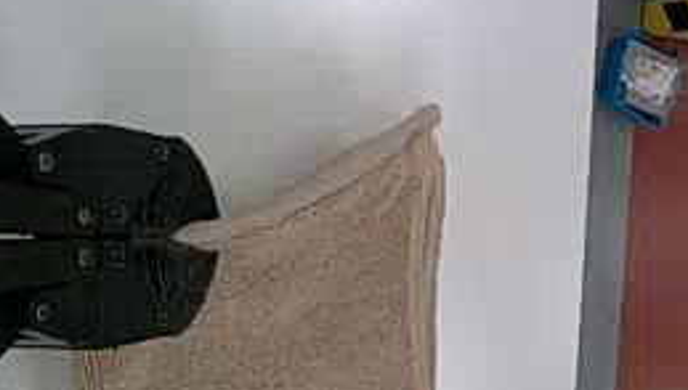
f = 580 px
At what distance from the camera does the point at (654, 314) appear in millimetres?
=> 2168 millimetres.
Tell me if the point at (439, 75) is beyond 200 millimetres from the camera.
=> Yep.
Say which is more distant from the camera: the point at (575, 346) or the point at (450, 208).
=> The point at (575, 346).
Depth reading at the point at (476, 144) in millimetres?
=> 318 millimetres.
